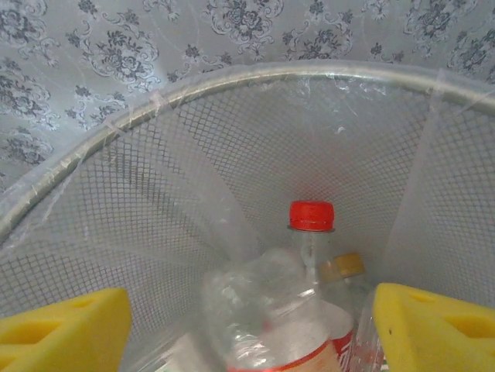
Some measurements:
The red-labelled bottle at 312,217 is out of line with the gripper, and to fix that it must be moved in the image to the left.
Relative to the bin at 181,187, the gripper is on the right.
